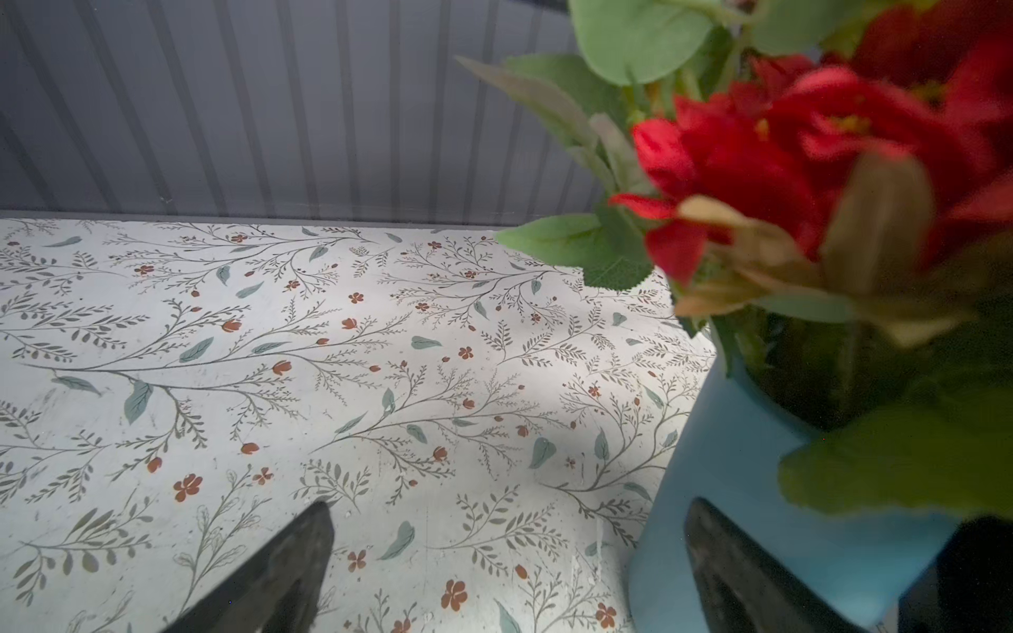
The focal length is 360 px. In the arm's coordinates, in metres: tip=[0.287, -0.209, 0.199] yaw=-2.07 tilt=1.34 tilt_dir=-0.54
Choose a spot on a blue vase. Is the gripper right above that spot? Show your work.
Blue vase: at (860, 557)
Spot straight below the gripper: below the image
Gap right in the image ~ 0.127 m
Gap up in the image ~ 0.003 m
Image right, in the arm's axes = (cos(yaw), sin(yaw)) = (cos(-2.07), sin(-2.07)) = (-0.479, -0.878)
Image up, in the arm's axes = (-sin(yaw), cos(yaw)) = (0.878, -0.479)
Move = gap right * image right + gap up * image up = 0.127 * (-0.479, -0.878) + 0.003 * (0.878, -0.479) = (-0.058, -0.113) m
Target = tip + move = (0.287, -0.209) + (-0.058, -0.113) = (0.229, -0.322) m
Length of the move = sqrt((-0.058)**2 + (-0.113)**2) = 0.127 m
Lined up (within 0.02 m)? 0.127 >= 0.02, so no
